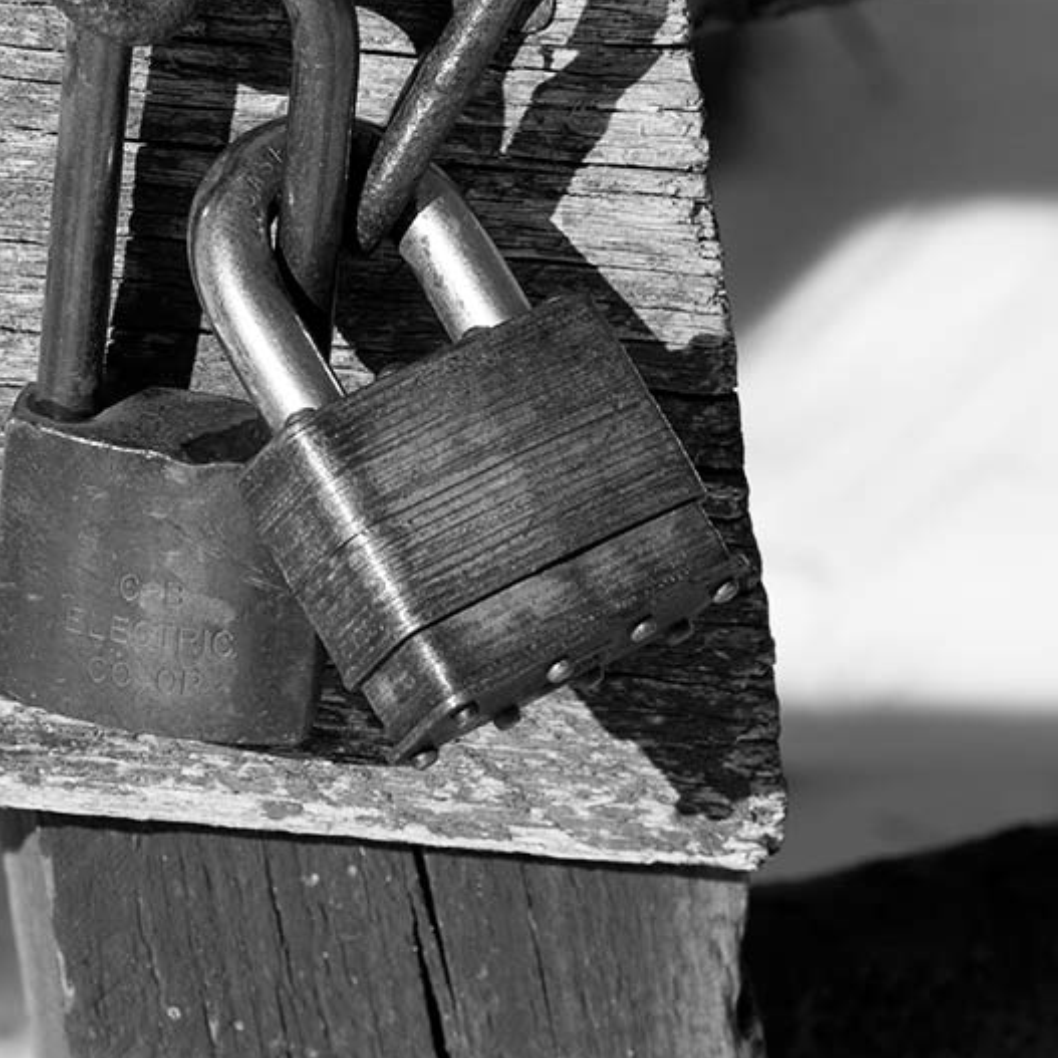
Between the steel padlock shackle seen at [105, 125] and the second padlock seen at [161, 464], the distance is 4.2 cm.
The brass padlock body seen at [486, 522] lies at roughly 41.8 cm from the camera.
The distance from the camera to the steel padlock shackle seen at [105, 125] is 43.8 cm.
